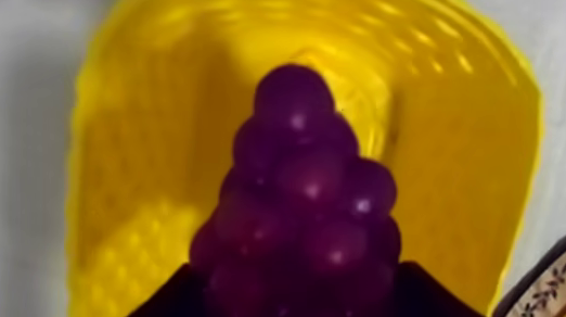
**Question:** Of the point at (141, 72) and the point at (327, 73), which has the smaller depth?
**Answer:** point at (141, 72)

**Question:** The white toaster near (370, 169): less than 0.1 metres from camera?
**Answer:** white toaster not visible

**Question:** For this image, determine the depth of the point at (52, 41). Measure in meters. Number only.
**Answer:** 0.258

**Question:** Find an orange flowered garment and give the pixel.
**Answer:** not in the image

